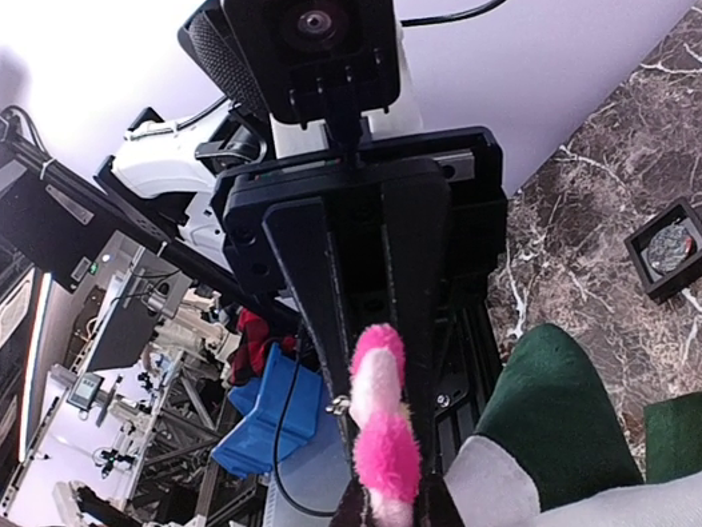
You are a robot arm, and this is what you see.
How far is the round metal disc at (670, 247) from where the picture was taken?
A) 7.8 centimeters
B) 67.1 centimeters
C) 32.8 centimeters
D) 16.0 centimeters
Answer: C)
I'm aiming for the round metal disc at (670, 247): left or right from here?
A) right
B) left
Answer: A)
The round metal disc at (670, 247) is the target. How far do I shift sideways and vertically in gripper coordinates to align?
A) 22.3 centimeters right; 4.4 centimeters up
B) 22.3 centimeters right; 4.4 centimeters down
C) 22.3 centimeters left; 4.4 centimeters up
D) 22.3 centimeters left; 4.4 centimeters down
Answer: B)
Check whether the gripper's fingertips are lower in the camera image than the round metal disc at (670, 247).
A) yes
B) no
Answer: A)
